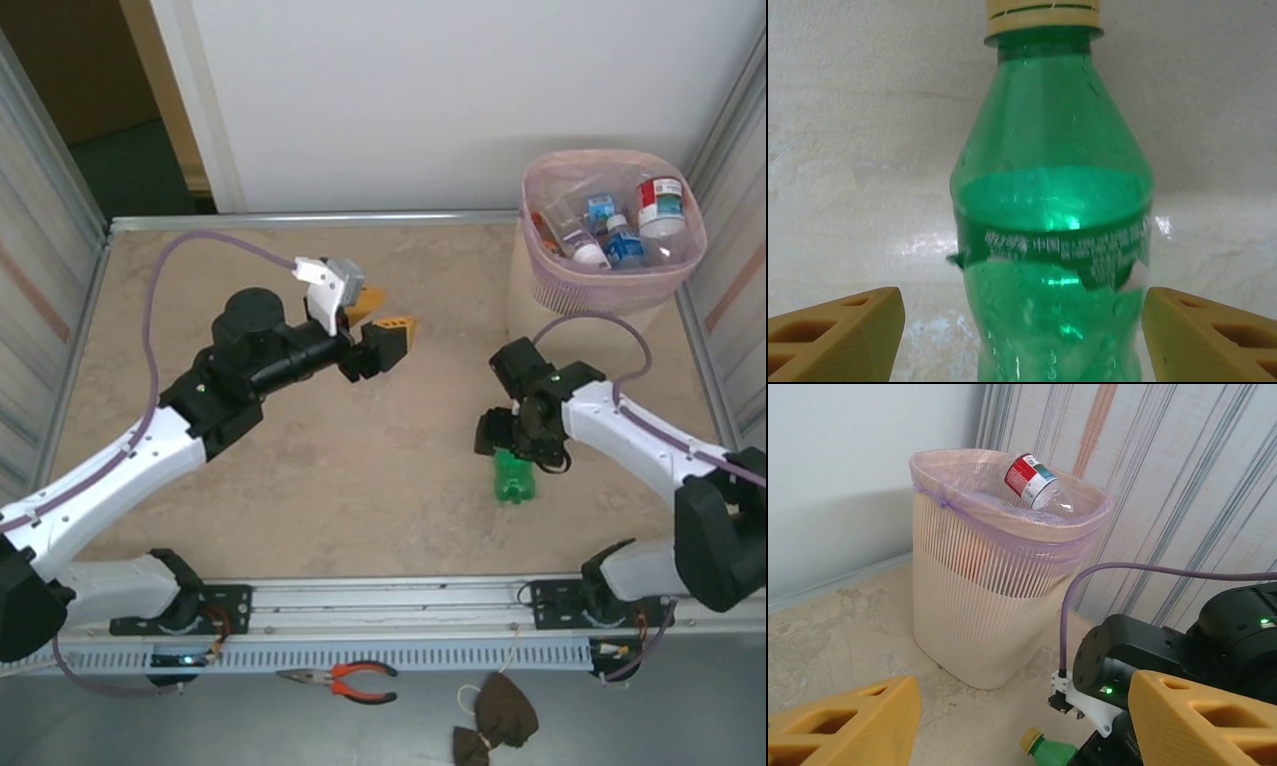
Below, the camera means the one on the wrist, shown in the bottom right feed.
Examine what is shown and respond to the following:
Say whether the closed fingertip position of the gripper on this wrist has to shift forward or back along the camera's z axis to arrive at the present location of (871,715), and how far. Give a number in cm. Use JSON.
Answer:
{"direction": "back", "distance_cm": 2.6}

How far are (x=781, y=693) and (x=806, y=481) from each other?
360mm

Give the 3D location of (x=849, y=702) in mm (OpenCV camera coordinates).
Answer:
(-41, 31, 74)

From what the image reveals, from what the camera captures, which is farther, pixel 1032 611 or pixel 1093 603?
pixel 1093 603

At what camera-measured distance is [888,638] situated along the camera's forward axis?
523 millimetres

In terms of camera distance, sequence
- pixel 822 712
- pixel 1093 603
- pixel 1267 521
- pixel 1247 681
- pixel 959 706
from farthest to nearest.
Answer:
pixel 1093 603, pixel 1267 521, pixel 959 706, pixel 1247 681, pixel 822 712

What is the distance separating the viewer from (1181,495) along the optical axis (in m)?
0.587

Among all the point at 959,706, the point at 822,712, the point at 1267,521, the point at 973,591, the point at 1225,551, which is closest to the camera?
the point at 822,712

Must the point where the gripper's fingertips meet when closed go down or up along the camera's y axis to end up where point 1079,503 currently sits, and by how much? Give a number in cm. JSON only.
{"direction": "up", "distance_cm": 14.3}

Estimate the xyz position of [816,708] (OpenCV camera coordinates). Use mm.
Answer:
(-47, 32, 72)

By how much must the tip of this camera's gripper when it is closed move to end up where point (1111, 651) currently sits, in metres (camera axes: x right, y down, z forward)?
(0.067, 0.023, 0.134)

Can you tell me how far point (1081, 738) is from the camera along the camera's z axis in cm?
45.8

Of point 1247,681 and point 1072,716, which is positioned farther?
point 1072,716

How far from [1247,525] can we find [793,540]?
836mm

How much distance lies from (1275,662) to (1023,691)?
0.371m

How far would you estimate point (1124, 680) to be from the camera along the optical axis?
231 mm

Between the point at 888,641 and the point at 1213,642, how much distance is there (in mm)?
469

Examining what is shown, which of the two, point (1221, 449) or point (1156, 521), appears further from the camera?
point (1156, 521)

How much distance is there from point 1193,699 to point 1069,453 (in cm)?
68.1

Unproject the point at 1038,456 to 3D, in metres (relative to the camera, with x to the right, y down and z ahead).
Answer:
(0.045, -0.271, 0.722)

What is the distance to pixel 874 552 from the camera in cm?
75.4

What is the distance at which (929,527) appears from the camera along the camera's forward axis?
1.233 feet

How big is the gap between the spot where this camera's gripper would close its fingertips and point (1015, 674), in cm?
44.3

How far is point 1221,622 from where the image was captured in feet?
0.759

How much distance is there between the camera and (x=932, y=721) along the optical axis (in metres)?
0.424

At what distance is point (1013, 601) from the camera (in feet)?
1.214

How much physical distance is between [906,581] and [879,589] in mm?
59
